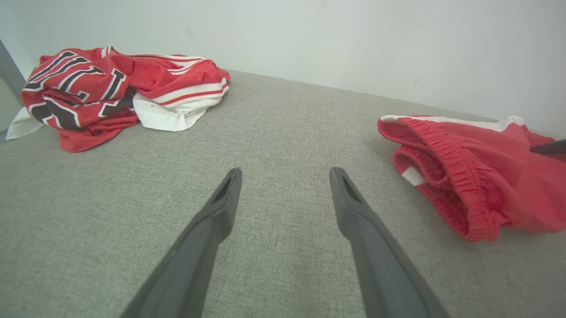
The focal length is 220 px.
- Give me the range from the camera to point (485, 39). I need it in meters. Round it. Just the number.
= 0.45
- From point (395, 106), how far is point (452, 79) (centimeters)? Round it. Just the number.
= 31
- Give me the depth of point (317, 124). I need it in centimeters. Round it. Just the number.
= 27
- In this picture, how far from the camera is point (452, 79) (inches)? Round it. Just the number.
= 20
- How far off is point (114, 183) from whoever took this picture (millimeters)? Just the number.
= 180
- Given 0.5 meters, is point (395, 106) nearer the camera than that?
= Yep
